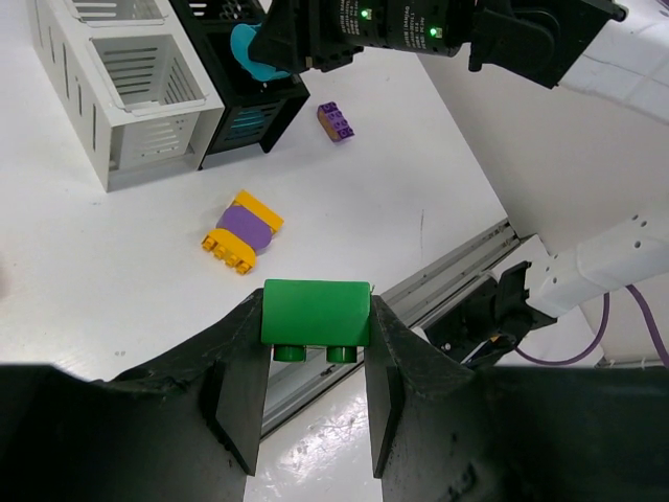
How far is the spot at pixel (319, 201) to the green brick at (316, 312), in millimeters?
Approximately 470 mm.
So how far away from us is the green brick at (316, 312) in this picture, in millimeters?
Approximately 127 mm.
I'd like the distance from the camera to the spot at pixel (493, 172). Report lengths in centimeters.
Approximately 86.0 cm.
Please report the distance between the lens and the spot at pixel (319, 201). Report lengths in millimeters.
Approximately 587 mm.
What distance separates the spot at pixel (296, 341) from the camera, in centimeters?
Approximately 12.5 cm.
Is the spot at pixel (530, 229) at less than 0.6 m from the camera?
Nope.
